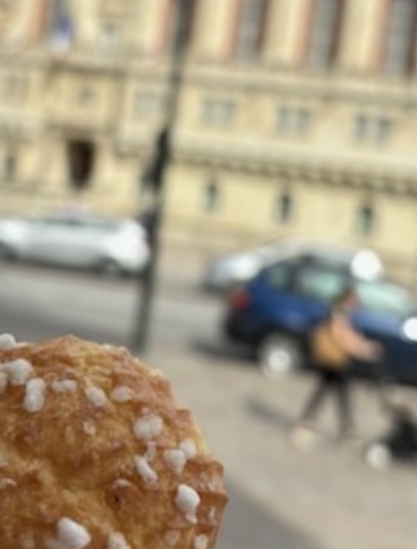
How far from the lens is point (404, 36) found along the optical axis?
4510cm

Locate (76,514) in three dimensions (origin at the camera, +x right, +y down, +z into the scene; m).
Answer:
(-0.19, 0.35, 1.56)

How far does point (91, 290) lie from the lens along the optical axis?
64.0 ft

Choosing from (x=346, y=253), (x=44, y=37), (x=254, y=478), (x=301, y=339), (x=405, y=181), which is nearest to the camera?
(x=254, y=478)

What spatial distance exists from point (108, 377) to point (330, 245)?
32.8 metres

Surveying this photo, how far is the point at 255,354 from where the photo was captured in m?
14.6

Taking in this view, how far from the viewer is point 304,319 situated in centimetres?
1380

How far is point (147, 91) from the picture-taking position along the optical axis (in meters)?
44.0

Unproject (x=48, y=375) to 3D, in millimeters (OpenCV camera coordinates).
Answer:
(-251, 157, 1651)

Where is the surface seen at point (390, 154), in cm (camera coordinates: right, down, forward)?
(700, -462, 4004)

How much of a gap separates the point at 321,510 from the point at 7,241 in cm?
1551

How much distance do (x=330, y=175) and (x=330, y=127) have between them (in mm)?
2167

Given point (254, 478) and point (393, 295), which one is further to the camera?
point (393, 295)

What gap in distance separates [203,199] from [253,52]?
9.27 m

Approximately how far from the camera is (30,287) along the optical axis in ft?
61.5

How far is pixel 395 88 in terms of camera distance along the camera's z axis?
40554 mm

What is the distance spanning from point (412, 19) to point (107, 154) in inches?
576

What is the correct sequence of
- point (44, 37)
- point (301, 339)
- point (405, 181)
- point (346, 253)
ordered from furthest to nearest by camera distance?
point (44, 37) → point (405, 181) → point (346, 253) → point (301, 339)

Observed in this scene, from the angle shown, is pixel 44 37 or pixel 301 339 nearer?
pixel 301 339

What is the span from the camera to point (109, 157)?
43.7m

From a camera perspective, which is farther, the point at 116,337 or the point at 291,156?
the point at 291,156

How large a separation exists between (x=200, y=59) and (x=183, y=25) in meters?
31.8

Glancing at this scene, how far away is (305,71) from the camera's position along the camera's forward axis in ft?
138
